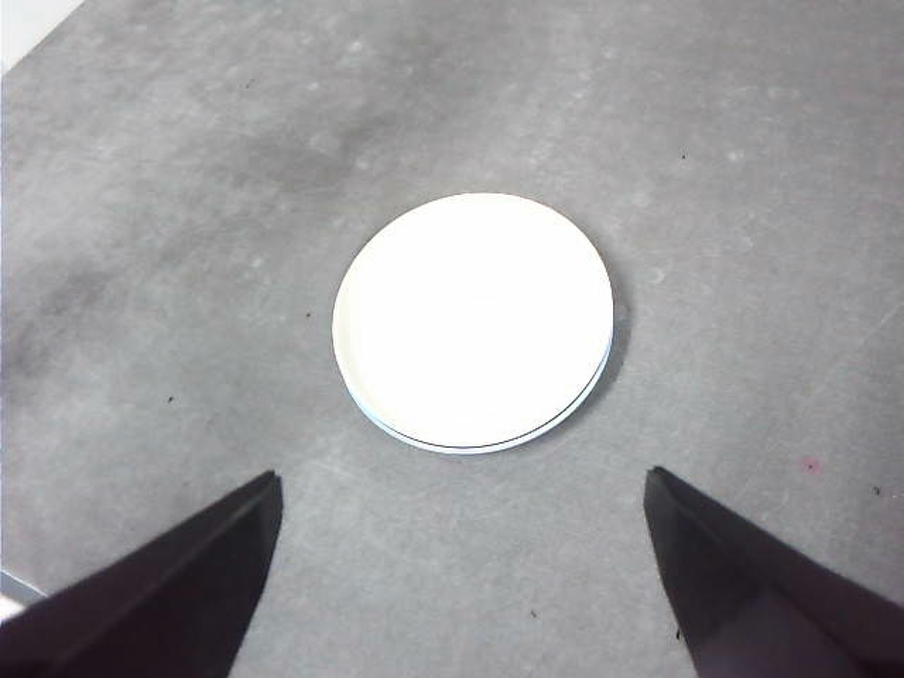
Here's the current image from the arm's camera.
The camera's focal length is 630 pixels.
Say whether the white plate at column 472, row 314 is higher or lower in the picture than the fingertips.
higher
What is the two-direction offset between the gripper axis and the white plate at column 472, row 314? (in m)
right: 0.007 metres; down: 0.086 metres
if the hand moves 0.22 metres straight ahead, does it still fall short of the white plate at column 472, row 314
yes
